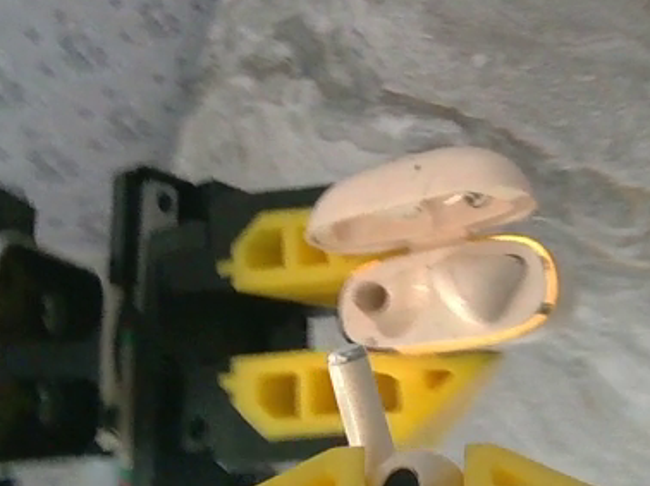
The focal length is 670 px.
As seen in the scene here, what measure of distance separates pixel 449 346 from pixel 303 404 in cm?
4.0

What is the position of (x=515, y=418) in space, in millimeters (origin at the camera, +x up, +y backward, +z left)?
(-103, -386, -112)

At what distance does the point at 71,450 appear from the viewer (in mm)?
145

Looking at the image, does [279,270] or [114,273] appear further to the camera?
[114,273]

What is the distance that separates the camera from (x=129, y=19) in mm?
712

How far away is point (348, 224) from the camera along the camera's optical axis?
151 millimetres

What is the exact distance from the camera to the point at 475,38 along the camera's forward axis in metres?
0.446

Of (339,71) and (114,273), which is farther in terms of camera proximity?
(339,71)

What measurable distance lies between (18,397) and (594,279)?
0.309 meters

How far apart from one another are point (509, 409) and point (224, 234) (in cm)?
27.1

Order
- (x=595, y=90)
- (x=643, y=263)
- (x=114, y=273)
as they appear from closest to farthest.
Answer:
1. (x=114, y=273)
2. (x=643, y=263)
3. (x=595, y=90)

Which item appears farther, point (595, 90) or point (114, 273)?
point (595, 90)

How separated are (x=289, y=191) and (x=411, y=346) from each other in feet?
0.176

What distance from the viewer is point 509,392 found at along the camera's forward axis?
15.37 inches

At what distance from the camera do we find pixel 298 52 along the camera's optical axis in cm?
59.1

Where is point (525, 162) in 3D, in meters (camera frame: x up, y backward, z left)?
(0.050, -0.404, -0.124)

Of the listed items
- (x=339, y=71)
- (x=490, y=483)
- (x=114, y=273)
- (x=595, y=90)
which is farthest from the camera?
(x=339, y=71)

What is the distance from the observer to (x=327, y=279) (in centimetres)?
16.8

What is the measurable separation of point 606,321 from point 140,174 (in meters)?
0.263

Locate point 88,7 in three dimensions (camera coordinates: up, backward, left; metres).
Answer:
(0.232, -0.685, 0.230)

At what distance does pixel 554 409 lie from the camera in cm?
36.8

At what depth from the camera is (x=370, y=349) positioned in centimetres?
15.6

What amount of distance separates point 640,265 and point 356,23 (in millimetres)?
308
